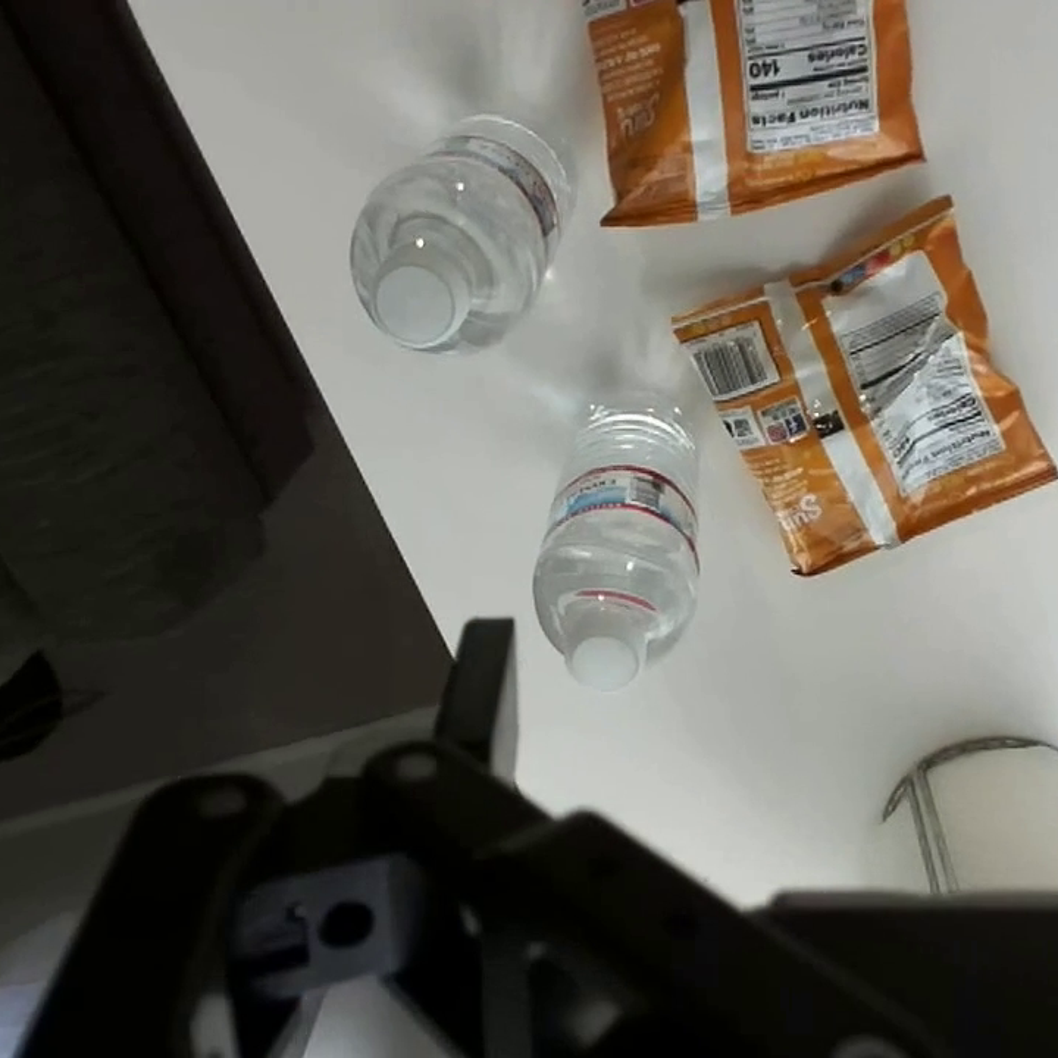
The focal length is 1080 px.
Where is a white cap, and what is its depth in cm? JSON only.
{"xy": [415, 299], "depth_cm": 30.9}
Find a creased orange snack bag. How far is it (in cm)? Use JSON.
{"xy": [754, 85], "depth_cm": 43.4}
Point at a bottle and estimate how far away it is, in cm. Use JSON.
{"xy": [466, 215], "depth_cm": 32.1}
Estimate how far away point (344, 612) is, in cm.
149.4
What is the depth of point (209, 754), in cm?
164.7
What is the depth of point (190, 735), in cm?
162.6
